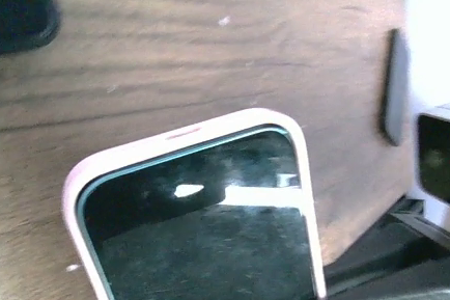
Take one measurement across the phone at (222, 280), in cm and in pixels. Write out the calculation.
Actual size ~ 7.9 cm
Edge pixels: (97, 298), (321, 267)
Size in the image = sqrt((321 - 97)**2 + (298 - 267)**2) = 226 px
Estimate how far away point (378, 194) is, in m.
0.524
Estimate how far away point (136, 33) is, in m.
0.207
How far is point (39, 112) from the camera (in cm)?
16.9
